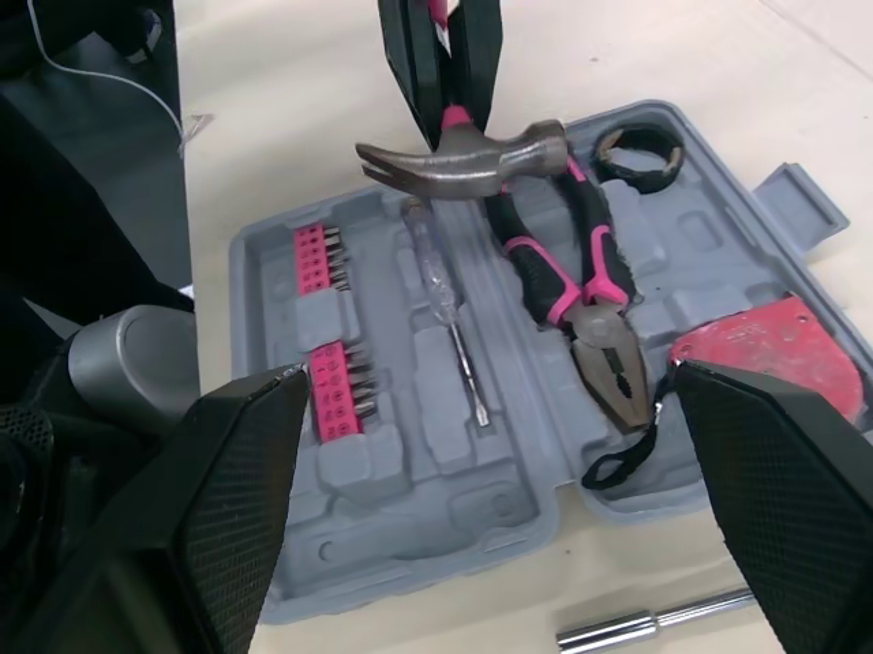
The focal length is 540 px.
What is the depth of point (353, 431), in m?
0.220
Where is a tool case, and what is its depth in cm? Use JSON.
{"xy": [419, 500], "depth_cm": 21.2}
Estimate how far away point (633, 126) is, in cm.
27.6
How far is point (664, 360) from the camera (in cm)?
21.8
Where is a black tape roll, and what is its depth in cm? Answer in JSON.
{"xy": [647, 136], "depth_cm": 27.5}
